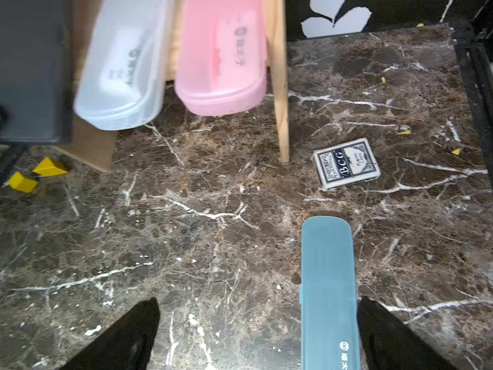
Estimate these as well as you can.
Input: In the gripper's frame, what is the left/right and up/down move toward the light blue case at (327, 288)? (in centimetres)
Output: right 10.2 cm; down 16.3 cm
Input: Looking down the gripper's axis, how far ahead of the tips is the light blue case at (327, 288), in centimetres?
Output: 14.7 cm
